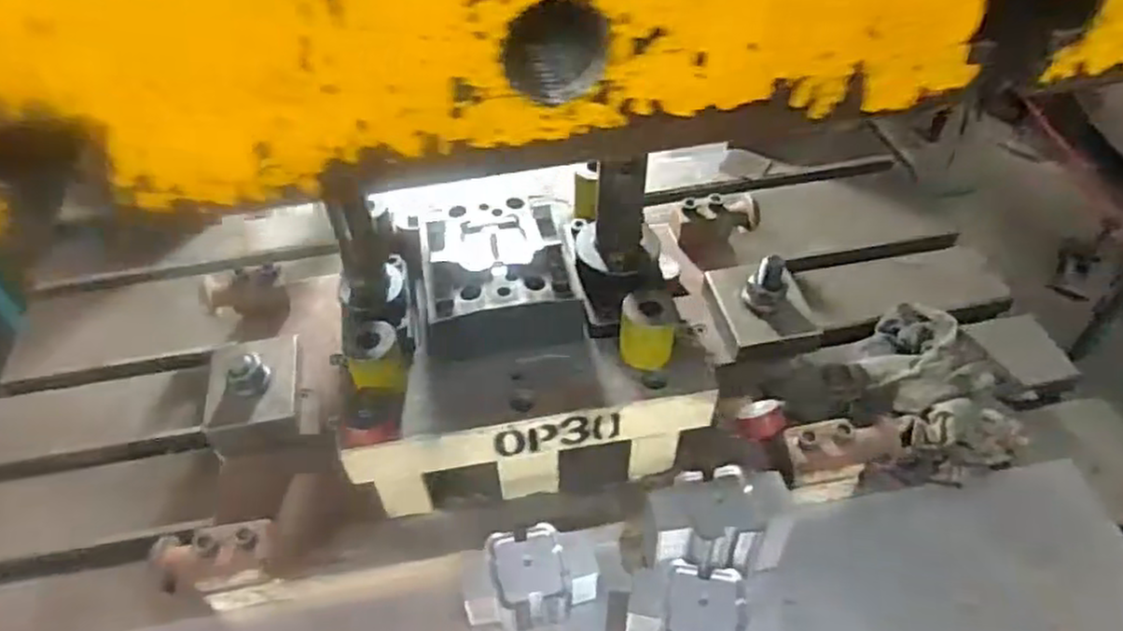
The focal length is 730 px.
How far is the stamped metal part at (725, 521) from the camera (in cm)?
55.9
